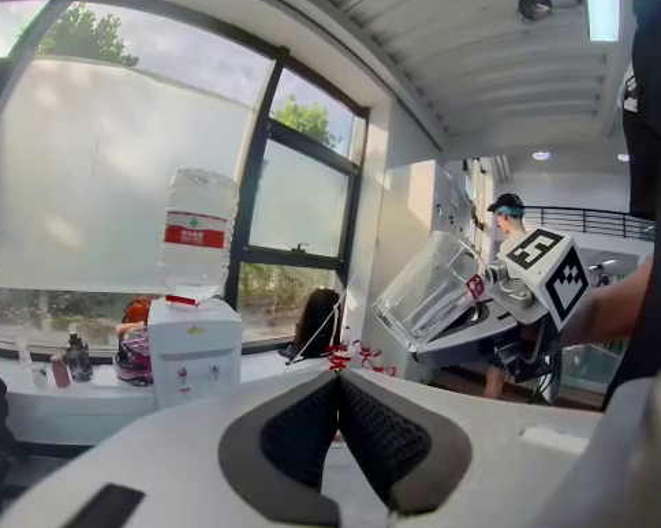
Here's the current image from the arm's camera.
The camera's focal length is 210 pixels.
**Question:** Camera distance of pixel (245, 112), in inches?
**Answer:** 44.7 inches

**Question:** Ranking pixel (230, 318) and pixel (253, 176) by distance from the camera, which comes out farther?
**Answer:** Pixel (253, 176)

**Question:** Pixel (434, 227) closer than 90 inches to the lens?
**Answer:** Yes

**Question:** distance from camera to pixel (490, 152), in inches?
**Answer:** 76.3 inches

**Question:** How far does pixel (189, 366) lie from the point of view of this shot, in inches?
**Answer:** 22.7 inches

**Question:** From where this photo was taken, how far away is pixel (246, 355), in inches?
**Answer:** 49.7 inches

